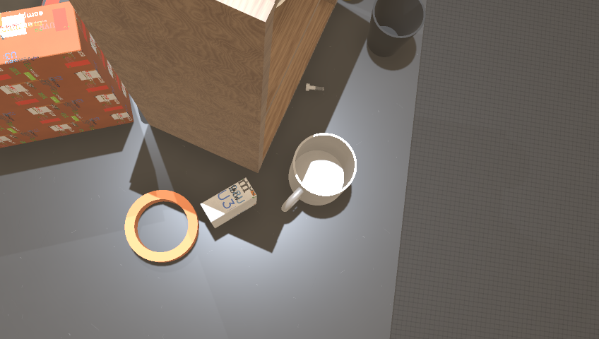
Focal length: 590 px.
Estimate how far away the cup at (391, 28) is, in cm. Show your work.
True size ≈ 7.5 cm
Edges: (369, 28), (420, 28)
Size in the image = 420 − 369 = 51 px
Distance = focal length × true size ÷ size in the image = 590 × 7.5 ÷ 51 = 86.8 cm
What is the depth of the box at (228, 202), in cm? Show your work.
True size ≈ 7.0 cm
Edges: (207, 215), (253, 189)
Size in the image = √((253 − 207)² + (215 − 189)²) = 53 px
Distance = focal length × true size ÷ size in the image = 590 × 7.0 ÷ 53 = 77.9 cm
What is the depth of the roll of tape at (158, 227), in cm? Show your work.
True size ≈ 10.2 cm
Edges: (128, 243), (194, 210)
Size in the image = √((194 − 128)² + (243 − 210)²) = 74 px
Distance = focal length × true size ÷ size in the image = 590 × 10.2 ÷ 74 = 81.3 cm
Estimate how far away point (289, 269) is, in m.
0.870
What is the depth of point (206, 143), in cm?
84.4
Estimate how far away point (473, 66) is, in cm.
184.9
